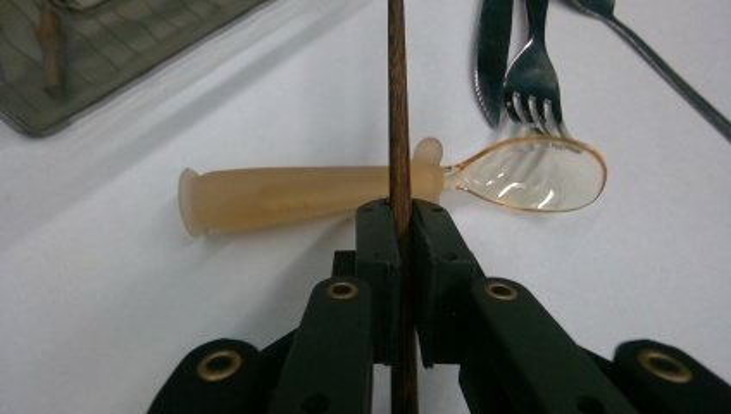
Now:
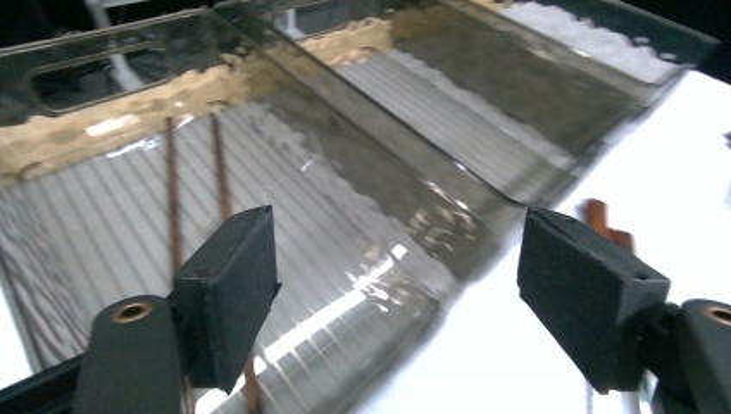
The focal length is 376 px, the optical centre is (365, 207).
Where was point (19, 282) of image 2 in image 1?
out of view
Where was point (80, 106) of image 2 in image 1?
out of view
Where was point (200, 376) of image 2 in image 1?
on the gripper
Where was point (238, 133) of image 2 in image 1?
out of view
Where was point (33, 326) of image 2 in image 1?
out of view
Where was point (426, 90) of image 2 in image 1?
out of view
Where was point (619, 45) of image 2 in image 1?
out of view
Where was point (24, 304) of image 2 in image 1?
out of view
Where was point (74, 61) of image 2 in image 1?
out of view
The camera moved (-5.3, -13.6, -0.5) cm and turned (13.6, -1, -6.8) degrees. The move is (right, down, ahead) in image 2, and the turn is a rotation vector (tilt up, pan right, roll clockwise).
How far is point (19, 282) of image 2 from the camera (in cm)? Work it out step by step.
In image 1: out of view, so can't triangulate
Estimated depth ≈ 13.4 cm
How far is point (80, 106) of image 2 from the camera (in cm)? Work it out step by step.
In image 1: out of view, so can't triangulate
Estimated depth ≈ 25.1 cm
